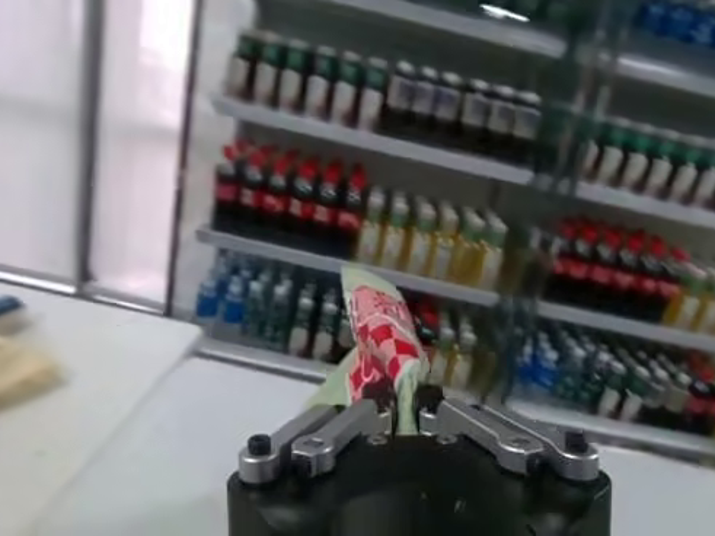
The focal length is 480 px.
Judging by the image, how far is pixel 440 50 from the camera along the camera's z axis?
150.0 cm

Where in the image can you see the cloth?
(376,350)

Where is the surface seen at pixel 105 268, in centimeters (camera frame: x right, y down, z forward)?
(-112.5, 0.4, 217.7)

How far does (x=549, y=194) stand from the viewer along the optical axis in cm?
124.0

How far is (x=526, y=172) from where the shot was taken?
1.333 metres

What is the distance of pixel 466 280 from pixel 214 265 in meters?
0.883

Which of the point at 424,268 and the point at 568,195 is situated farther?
the point at 424,268

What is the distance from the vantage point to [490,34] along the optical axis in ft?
4.145

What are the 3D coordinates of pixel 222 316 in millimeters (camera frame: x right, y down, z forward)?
(-405, 147, 1455)

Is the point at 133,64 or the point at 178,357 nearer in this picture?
the point at 178,357

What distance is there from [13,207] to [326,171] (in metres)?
1.555

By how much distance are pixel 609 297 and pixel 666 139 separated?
480 mm

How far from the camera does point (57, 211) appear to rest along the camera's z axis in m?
2.086

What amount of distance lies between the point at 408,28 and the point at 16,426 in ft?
4.309

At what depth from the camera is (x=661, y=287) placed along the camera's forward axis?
139.9cm

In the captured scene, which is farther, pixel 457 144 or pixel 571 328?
pixel 571 328

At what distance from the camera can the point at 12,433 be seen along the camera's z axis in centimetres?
43.8

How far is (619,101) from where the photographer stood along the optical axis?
152.2 centimetres
